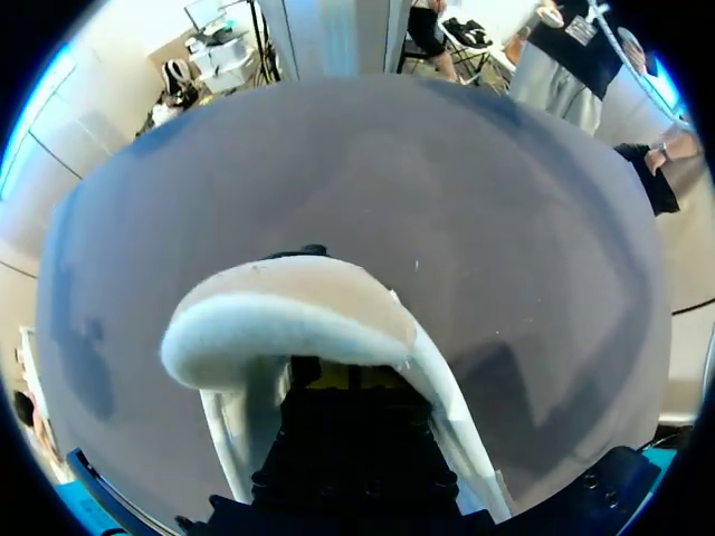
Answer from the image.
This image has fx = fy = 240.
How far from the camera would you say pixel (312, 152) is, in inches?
Roughly 7.0 in.
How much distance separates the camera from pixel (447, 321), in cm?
Around 14.4 cm.
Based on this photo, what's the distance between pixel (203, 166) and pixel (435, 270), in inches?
approx 8.9 in
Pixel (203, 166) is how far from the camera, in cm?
I'd estimate 17.8 cm.
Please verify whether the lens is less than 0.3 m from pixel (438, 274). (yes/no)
Yes
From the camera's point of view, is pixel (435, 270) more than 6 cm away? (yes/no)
Yes
